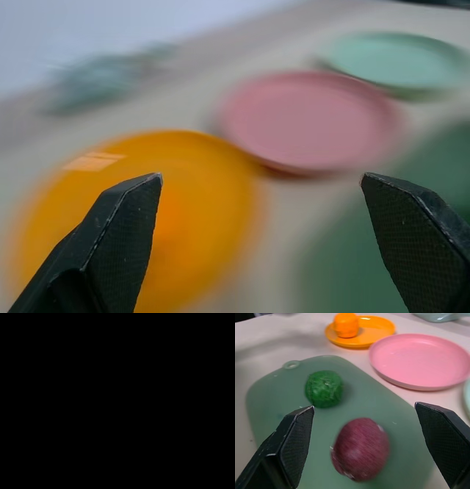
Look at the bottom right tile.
What's the actual width across the maroon ball at (361,448)?
(A) 0.02 m
(B) 0.01 m
(C) 0.05 m
C
